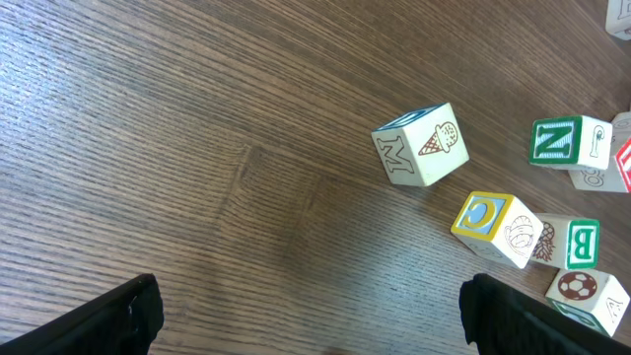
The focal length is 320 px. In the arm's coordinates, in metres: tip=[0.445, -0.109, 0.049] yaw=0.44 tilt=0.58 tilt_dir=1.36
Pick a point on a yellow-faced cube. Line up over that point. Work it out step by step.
Yellow-faced cube: at (498, 227)
Where the gripper would land: (267, 248)
Offset right in the picture: about 0.114 m
Offset up in the picture: about 0.008 m
Picture right, in the arm's axes = (cos(yaw), sin(yaw)) = (cos(0.44), sin(0.44)) = (0.905, 0.426)
Picture up, in the arm's axes = (-sin(yaw), cos(yaw)) = (-0.426, 0.905)
Move = offset right * picture right + offset up * picture up = 0.114 * (0.905, 0.426) + 0.008 * (-0.426, 0.905) = (0.100, 0.056) m
Target = tip + move = (0.445, -0.109) + (0.100, 0.056) = (0.545, -0.053) m
Distance to move = sqrt(0.100^2 + 0.056^2) = 0.115 m
Lined up to begin with (within 0.02 m)? 0.115 >= 0.02, so no
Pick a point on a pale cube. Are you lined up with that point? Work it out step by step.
Pale cube: at (566, 249)
Where the gripper would land: (267, 248)
Offset right in the picture: about 0.170 m
Offset up in the picture: about -0.008 m
Picture right, in the arm's axes = (cos(yaw), sin(yaw)) = (cos(0.44), sin(0.44)) = (0.905, 0.426)
Picture up, in the arm's axes = (-sin(yaw), cos(yaw)) = (-0.426, 0.905)
Move = offset right * picture right + offset up * picture up = 0.170 * (0.905, 0.426) + (-0.008) * (-0.426, 0.905) = (0.157, 0.065) m
Target = tip + move = (0.445, -0.109) + (0.157, 0.065) = (0.602, -0.044) m
Distance to move = sqrt(0.157^2 + 0.065^2) = 0.170 m
Lined up (within 0.02 m)? 0.170 >= 0.02, so no
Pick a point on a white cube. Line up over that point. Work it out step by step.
White cube: at (419, 142)
Where the gripper would land: (267, 248)
Offset right in the picture: about 0.061 m
Offset up in the picture: about 0.050 m
Picture right, in the arm's axes = (cos(yaw), sin(yaw)) = (cos(0.44), sin(0.44)) = (0.905, 0.426)
Picture up, in the arm's axes = (-sin(yaw), cos(yaw)) = (-0.426, 0.905)
Move = offset right * picture right + offset up * picture up = 0.061 * (0.905, 0.426) + 0.050 * (-0.426, 0.905) = (0.034, 0.071) m
Target = tip + move = (0.445, -0.109) + (0.034, 0.071) = (0.479, -0.038) m
Distance to move = sqrt(0.034^2 + 0.071^2) = 0.079 m
Lined up to begin with (within 0.02 m)? 0.079 >= 0.02, so no
